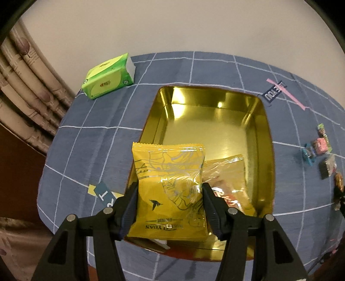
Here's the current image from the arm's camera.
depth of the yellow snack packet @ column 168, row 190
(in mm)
Around 103 mm.
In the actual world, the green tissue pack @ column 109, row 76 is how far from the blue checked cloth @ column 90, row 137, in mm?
Around 151 mm.
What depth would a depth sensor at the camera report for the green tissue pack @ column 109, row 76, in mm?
Around 258 mm.
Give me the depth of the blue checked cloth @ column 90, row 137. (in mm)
Around 251 mm.
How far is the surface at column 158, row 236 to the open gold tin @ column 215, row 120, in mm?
Around 195 mm.
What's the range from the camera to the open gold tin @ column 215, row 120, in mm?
Around 217 mm.
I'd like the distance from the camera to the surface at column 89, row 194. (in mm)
Around 198 mm.
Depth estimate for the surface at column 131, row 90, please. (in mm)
Around 288 mm.
